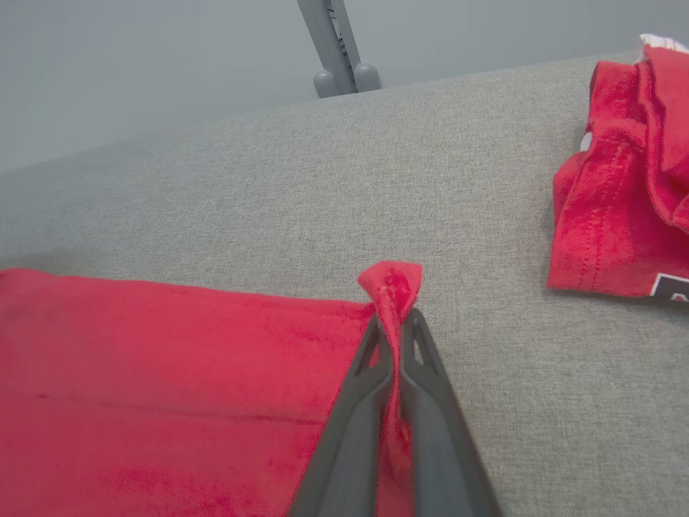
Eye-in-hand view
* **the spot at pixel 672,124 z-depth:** 11.7 centimeters
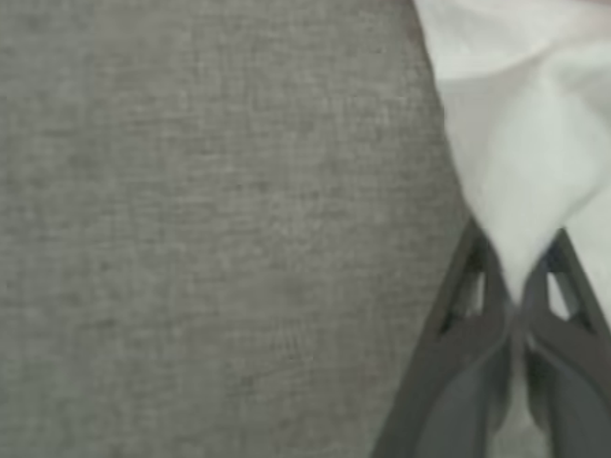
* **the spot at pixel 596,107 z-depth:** 11.6 centimeters
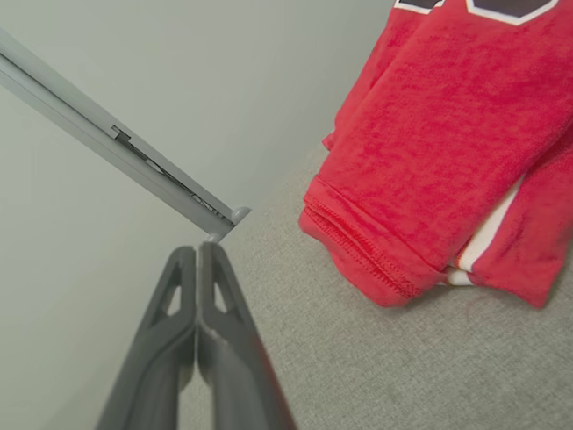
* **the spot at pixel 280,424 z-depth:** 6.4 centimeters
